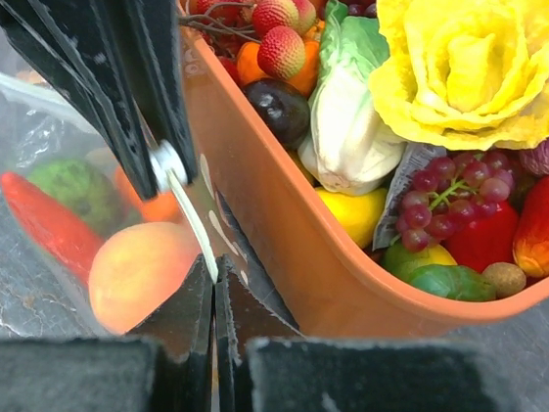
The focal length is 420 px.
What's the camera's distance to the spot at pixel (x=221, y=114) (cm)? Approx. 32.9 cm
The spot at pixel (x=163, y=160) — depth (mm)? Approx. 134 mm
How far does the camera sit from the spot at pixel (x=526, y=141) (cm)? Approx. 28.0 cm
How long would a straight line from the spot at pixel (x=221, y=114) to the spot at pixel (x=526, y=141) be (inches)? Approx. 8.0 in
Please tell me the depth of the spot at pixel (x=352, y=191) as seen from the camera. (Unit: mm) Approx. 336 mm
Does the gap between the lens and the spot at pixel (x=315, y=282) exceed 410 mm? Nope
